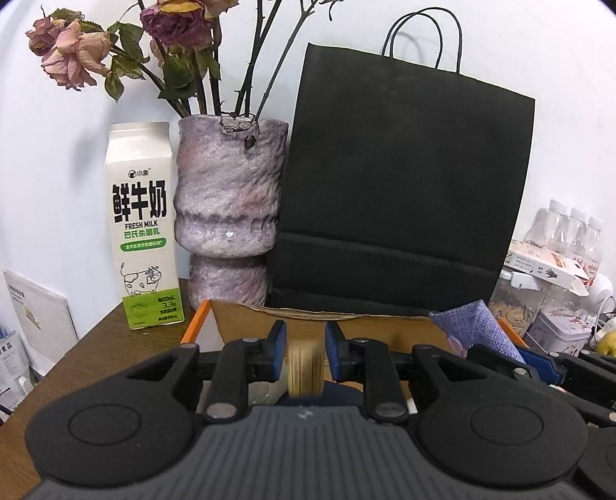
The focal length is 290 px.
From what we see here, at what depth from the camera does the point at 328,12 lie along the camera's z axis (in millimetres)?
284

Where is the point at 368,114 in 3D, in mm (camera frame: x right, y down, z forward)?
(58, -134, 243)

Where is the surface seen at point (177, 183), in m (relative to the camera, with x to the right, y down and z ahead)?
(-0.138, -0.079, 0.279)

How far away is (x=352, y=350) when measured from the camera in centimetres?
10.5

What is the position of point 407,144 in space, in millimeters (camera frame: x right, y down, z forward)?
(97, -107, 247)

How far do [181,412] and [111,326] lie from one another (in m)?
0.32

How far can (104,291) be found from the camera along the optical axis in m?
0.50

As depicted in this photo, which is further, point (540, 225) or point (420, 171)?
point (540, 225)

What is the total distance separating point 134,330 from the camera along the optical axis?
29.2 centimetres

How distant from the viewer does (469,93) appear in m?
0.22

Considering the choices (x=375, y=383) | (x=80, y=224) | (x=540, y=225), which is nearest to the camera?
(x=375, y=383)

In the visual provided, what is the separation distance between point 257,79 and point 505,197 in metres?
0.33

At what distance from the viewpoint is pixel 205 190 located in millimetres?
265

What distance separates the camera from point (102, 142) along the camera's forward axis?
38.1 centimetres

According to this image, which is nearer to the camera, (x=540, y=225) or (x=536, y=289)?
(x=536, y=289)

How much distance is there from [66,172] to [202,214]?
0.42m

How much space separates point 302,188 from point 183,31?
0.18 meters

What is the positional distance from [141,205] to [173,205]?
3.8cm

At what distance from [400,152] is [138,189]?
0.843 ft

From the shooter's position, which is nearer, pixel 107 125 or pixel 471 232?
pixel 471 232

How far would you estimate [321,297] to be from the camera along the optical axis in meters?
0.31

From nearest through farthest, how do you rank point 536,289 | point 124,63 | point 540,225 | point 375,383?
point 375,383
point 124,63
point 536,289
point 540,225

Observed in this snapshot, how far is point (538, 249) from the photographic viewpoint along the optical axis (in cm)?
31.2
